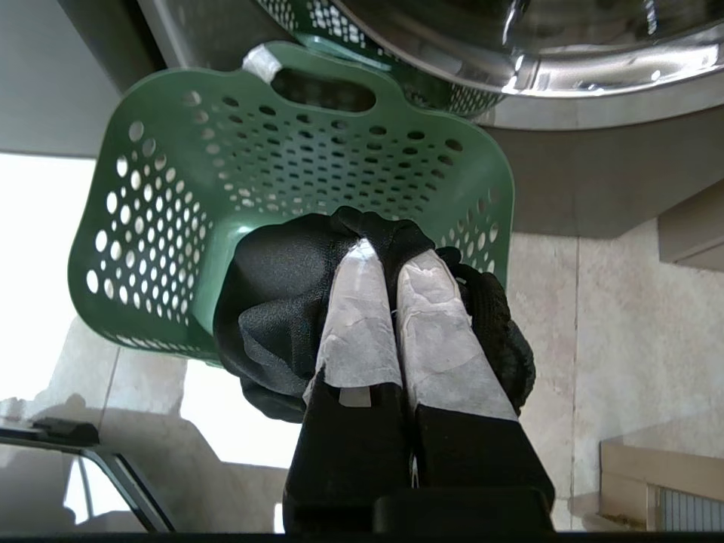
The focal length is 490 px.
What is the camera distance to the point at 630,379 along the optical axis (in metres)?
0.737

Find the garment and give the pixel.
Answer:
(285, 301)

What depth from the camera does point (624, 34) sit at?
1.237ft

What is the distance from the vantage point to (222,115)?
518 millimetres

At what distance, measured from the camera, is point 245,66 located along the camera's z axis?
445 mm

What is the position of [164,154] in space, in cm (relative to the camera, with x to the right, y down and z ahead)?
(-21.4, -12.7, 52.7)

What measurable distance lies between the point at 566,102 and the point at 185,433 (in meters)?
0.601

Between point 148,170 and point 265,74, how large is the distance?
0.167 meters

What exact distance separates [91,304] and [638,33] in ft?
1.609

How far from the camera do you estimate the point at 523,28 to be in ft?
1.258

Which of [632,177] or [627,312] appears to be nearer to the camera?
[632,177]

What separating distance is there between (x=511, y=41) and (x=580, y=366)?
51.2 cm

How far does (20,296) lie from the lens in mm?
694

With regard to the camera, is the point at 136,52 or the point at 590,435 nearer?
the point at 136,52

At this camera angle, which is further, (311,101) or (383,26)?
(311,101)

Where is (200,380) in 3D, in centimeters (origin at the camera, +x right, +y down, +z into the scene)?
(-22.6, 15.1, 68.1)

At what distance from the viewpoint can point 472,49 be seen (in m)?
0.402

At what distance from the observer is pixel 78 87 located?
0.566 meters
